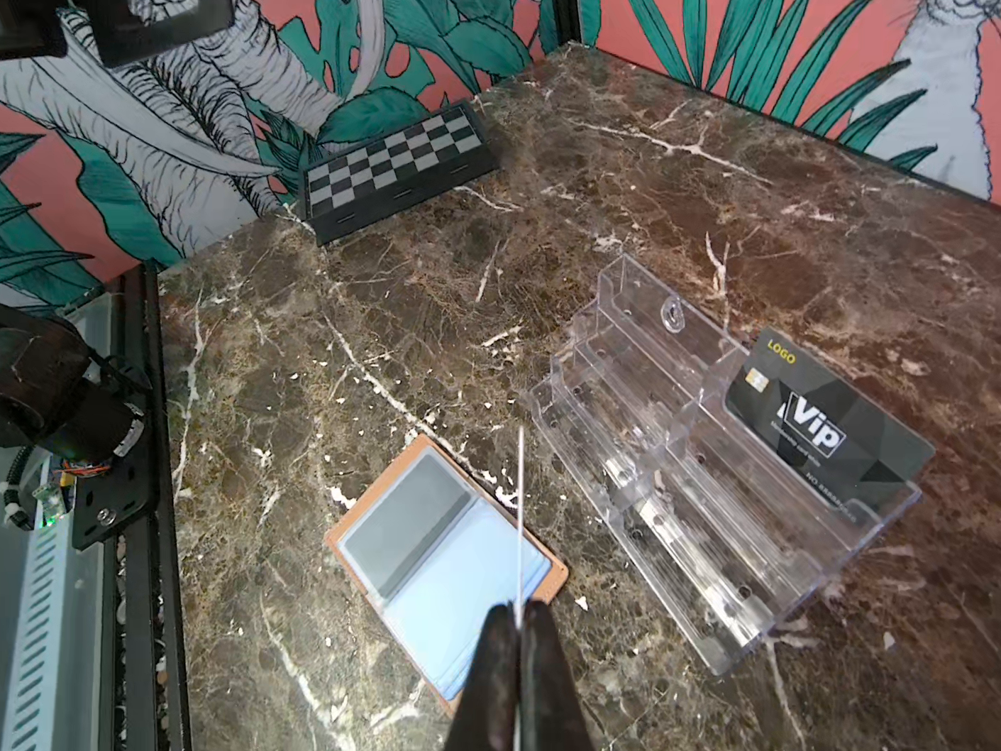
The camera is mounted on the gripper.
the grey card near (833, 435) physical width - 5 cm
